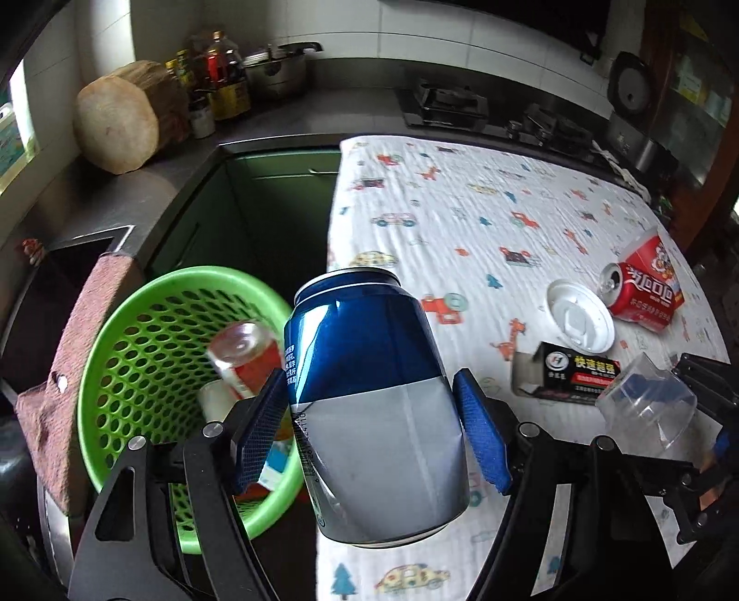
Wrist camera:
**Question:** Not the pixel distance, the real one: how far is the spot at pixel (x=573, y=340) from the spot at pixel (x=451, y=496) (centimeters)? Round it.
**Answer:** The distance is about 23 cm.

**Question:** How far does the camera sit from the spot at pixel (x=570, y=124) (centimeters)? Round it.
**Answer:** I'd say 68 cm.

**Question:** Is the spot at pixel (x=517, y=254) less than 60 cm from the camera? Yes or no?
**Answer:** yes

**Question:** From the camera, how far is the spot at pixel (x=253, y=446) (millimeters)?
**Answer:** About 76 mm.

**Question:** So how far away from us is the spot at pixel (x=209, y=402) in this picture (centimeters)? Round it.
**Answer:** Roughly 34 cm from the viewpoint.

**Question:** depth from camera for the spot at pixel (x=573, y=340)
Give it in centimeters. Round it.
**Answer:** I'd estimate 23 cm.

